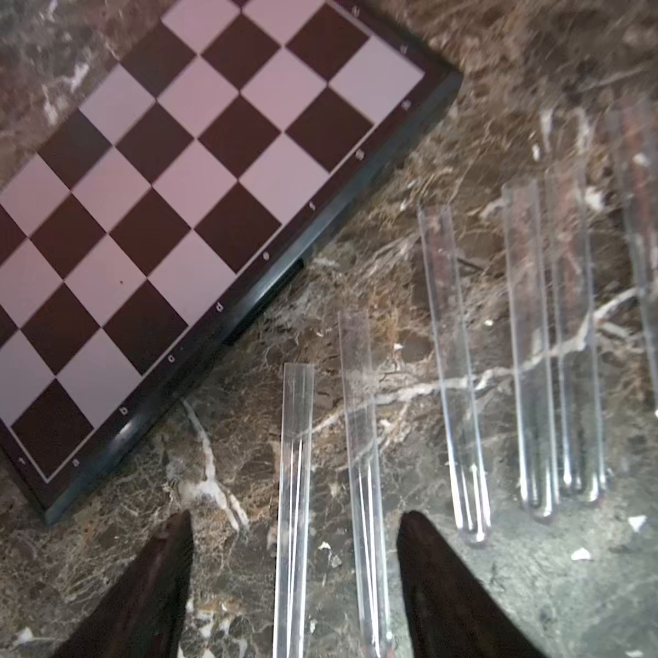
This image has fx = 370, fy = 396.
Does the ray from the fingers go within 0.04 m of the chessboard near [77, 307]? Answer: No.
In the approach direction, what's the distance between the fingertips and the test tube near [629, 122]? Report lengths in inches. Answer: 5.9
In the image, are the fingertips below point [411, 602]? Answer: No.
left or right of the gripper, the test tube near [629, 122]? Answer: right
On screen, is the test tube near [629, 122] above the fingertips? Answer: Yes.
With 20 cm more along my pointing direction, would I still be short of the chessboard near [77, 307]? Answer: No.
